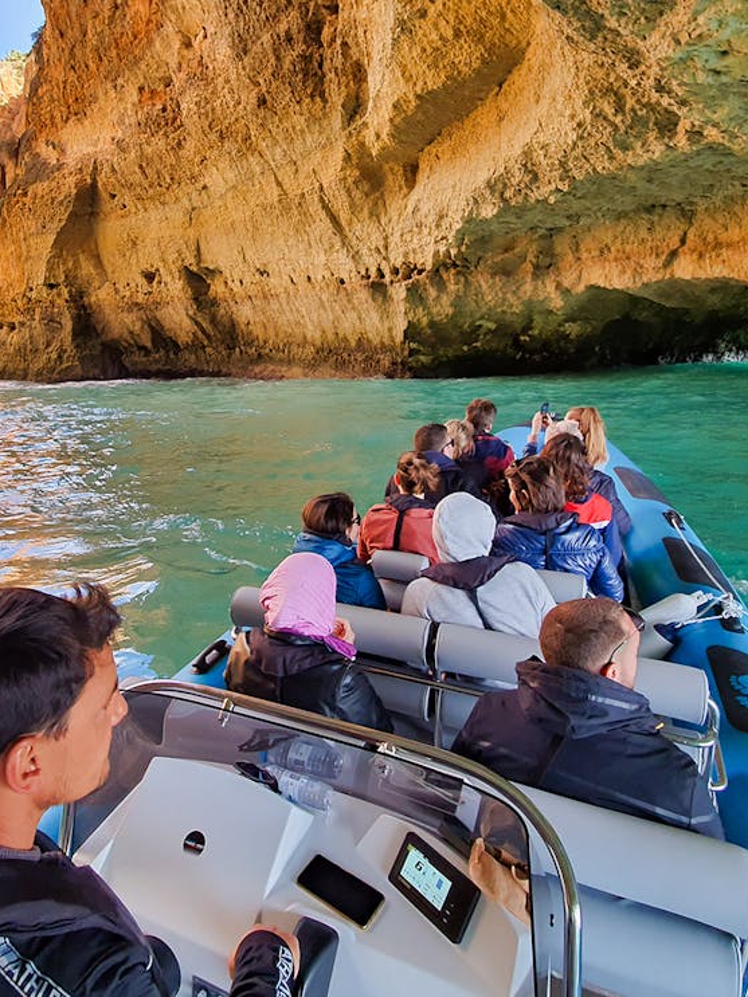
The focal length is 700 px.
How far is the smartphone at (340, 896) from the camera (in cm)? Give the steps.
Edges: (303, 867), (376, 914)
Physical size across the line of sight ≈ 16.5 cm
Size in the image = √((376 − 303)² + (914 − 867)²) = 87 px
Depth = focal length × physical size ÷ size in the image = 700 × 16.5 ÷ 87 = 132.8 cm
